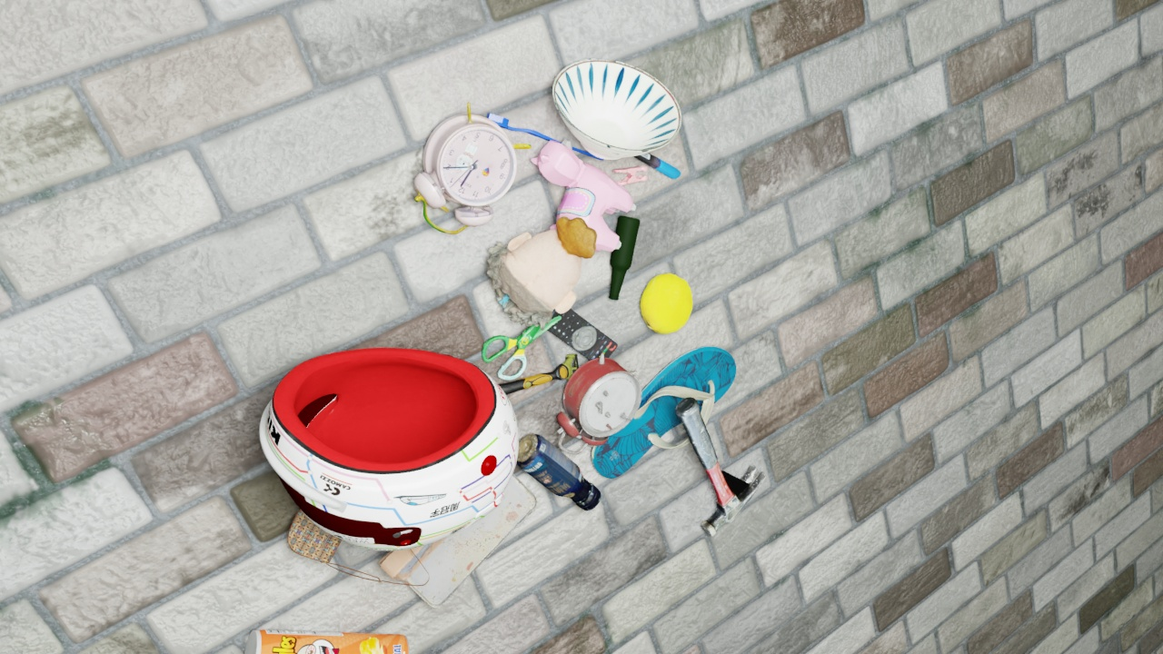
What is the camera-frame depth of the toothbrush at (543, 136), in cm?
113.4
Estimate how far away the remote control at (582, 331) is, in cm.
122.4
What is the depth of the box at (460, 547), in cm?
118.1
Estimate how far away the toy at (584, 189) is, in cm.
114.2
